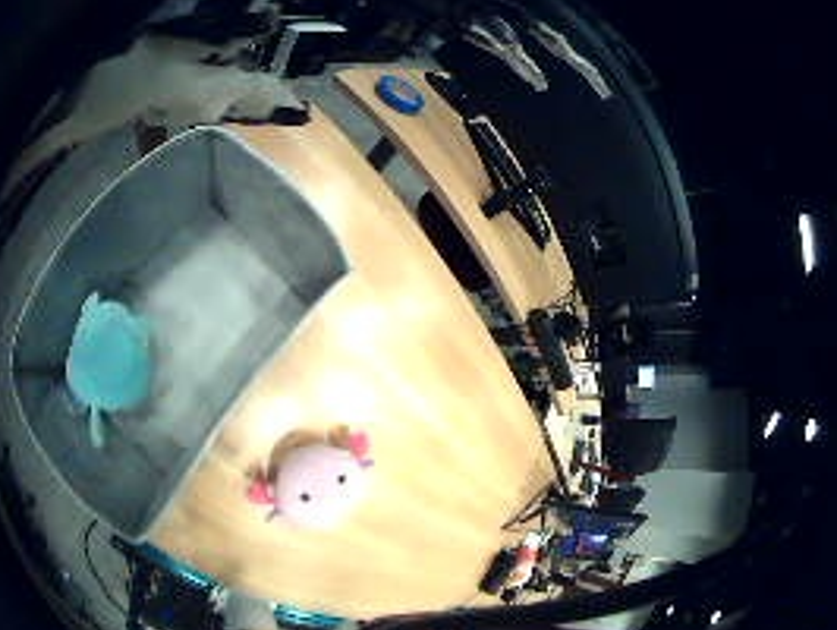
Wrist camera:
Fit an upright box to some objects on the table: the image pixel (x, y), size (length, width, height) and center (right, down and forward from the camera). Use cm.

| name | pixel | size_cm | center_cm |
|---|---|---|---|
| pink axolotl plush toy | [313, 486] | [16.9, 10.1, 9.3] | [-13.8, 20.9, 25.2] |

